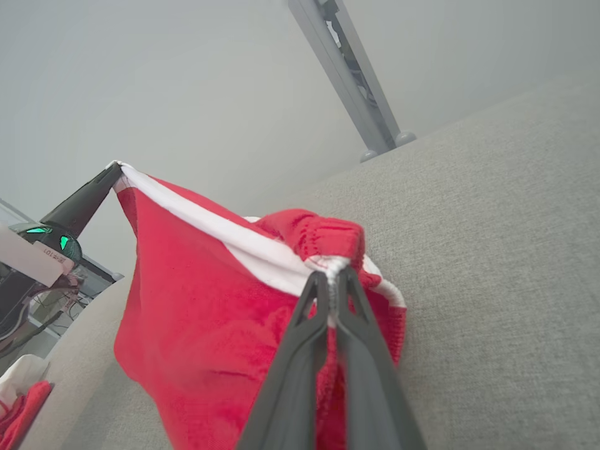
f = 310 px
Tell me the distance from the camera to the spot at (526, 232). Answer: about 0.153 metres
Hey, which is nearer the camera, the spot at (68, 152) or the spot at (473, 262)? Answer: the spot at (473, 262)
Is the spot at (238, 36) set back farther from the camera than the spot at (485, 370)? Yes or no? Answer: yes
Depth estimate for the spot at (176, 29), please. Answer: about 0.541 metres
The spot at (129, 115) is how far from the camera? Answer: about 0.663 metres
